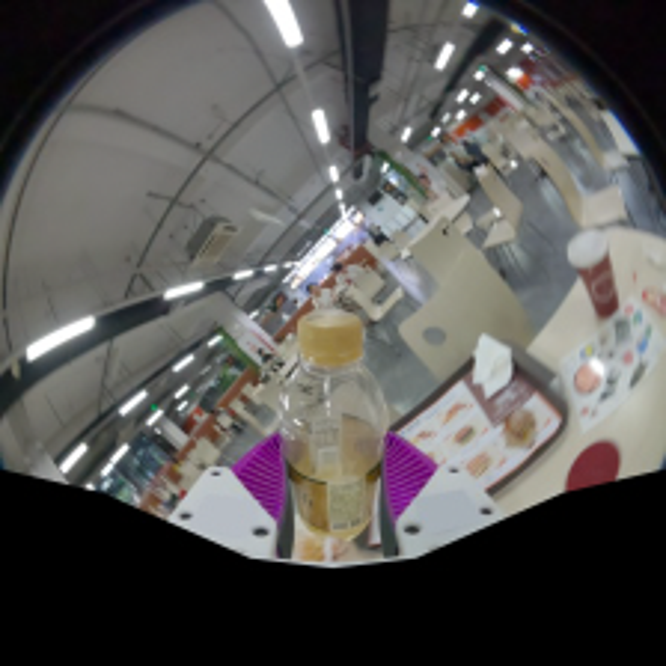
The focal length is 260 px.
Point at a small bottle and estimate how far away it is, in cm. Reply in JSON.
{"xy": [334, 411], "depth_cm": 9.6}
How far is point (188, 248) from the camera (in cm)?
368.5
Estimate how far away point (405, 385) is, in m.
2.229
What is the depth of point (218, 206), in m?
3.986
